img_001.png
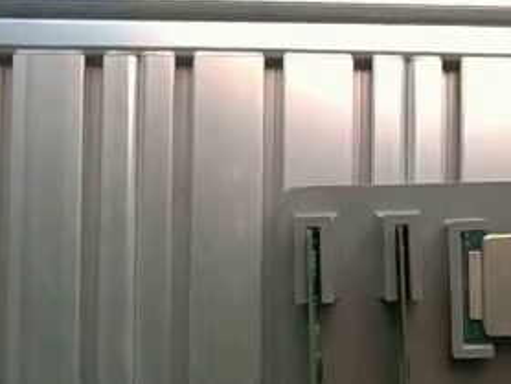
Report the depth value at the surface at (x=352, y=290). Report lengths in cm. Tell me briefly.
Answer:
The depth at the surface at (x=352, y=290) is 30.9 cm.
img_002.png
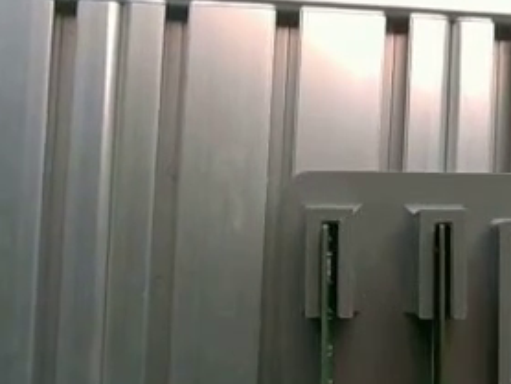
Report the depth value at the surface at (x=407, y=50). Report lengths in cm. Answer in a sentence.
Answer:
Measured from the camera, the surface at (x=407, y=50) is 26.4 cm away.
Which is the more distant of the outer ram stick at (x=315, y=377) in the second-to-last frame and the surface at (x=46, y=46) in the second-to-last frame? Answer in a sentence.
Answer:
Of the two, the outer ram stick at (x=315, y=377) in the second-to-last frame and the surface at (x=46, y=46) in the second-to-last frame, the farther is the surface at (x=46, y=46) in the second-to-last frame.
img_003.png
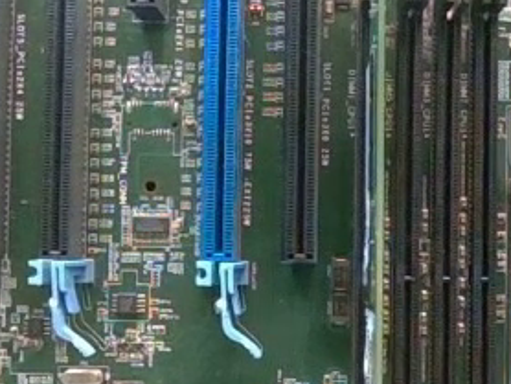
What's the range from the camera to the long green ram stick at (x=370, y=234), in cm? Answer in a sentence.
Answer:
Seen from the camera, the long green ram stick at (x=370, y=234) lies at a depth of 19.0 cm.
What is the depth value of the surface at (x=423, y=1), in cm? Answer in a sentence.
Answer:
The surface at (x=423, y=1) has a depth from the camera of 19.1 cm.
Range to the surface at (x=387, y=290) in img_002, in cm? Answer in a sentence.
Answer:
The z-distance from the camera to the surface at (x=387, y=290) in img_002 is 24.7 cm.
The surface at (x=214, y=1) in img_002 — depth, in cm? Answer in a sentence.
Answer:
The distance between the camera and the surface at (x=214, y=1) in img_002 comes out to 27.2 cm.
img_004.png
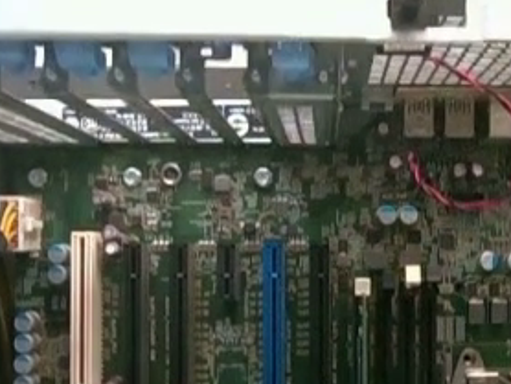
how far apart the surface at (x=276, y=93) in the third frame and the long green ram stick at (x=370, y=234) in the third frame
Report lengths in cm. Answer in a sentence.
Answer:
Measured in 3D, the distance from the surface at (x=276, y=93) in the third frame to the long green ram stick at (x=370, y=234) in the third frame is 4.6 cm.
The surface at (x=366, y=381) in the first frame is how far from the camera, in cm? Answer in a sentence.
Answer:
Relative to the camera, the surface at (x=366, y=381) in the first frame sits at a depth of 30.4 cm.
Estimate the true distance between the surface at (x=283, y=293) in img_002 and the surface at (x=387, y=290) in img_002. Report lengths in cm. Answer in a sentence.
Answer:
distance from the surface at (x=283, y=293) in img_002 to the surface at (x=387, y=290) in img_002 is roughly 3.6 cm
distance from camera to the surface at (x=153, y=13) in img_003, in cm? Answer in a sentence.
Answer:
The surface at (x=153, y=13) in img_003 is at a depth of 20.1 cm.
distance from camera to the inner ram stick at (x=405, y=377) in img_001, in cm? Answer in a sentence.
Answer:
The inner ram stick at (x=405, y=377) in img_001 lies at roughly 29.7 cm from the camera.
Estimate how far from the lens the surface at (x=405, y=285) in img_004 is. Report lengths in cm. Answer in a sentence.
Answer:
The z-distance from the camera to the surface at (x=405, y=285) in img_004 is 31.6 cm.
